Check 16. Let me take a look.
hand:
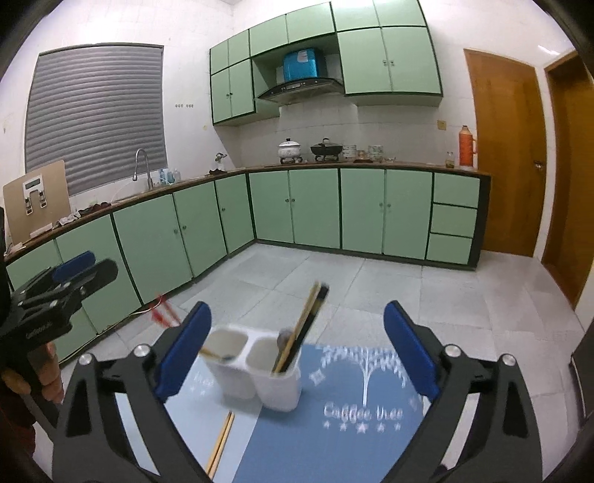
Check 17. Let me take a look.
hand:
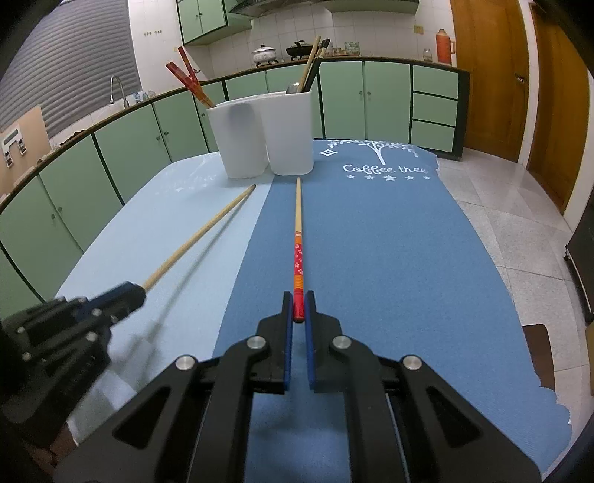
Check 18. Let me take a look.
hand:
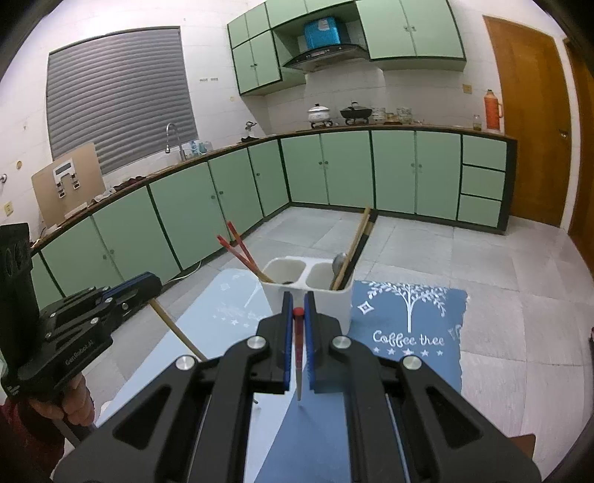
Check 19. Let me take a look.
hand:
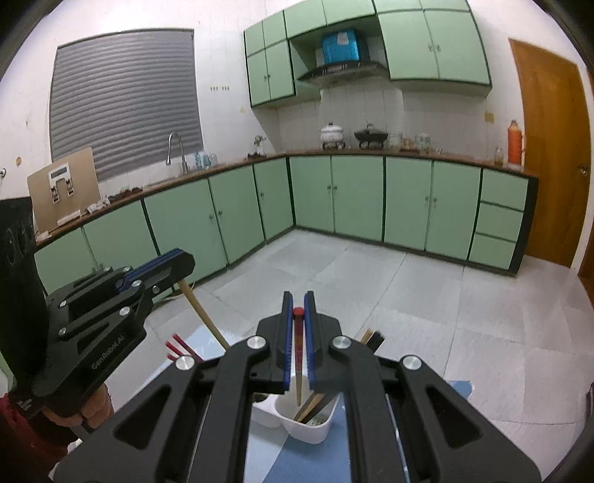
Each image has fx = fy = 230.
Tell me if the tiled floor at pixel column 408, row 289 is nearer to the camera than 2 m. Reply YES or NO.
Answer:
YES
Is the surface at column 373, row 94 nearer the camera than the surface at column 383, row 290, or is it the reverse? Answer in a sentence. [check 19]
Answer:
The surface at column 373, row 94 and the surface at column 383, row 290 differ in depth, and the closer of them is the surface at column 383, row 290.
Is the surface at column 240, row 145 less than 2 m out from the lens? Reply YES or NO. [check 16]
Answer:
NO
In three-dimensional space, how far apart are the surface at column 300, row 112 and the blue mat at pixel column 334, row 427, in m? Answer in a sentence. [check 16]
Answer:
As the crow flies, the surface at column 300, row 112 to the blue mat at pixel column 334, row 427 is 2.56 m.
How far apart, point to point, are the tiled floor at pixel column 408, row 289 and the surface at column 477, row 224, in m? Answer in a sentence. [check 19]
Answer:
From the tiled floor at pixel column 408, row 289 to the surface at column 477, row 224 it is 0.71 m.
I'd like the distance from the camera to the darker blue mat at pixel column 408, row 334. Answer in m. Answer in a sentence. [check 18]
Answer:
The z-distance from the camera to the darker blue mat at pixel column 408, row 334 is 0.35 m.
